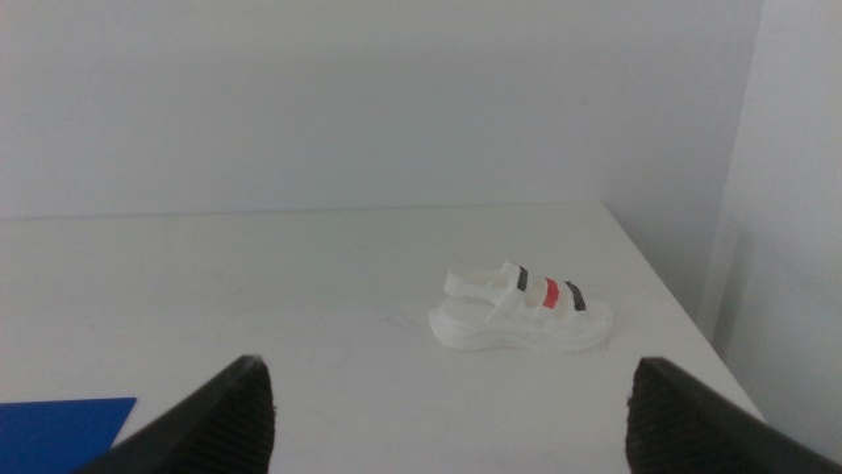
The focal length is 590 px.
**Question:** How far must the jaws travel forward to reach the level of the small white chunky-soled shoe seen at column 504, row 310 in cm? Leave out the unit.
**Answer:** 27.6

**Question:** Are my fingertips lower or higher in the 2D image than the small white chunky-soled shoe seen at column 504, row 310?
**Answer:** lower

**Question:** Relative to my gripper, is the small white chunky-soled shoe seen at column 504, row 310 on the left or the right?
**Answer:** right

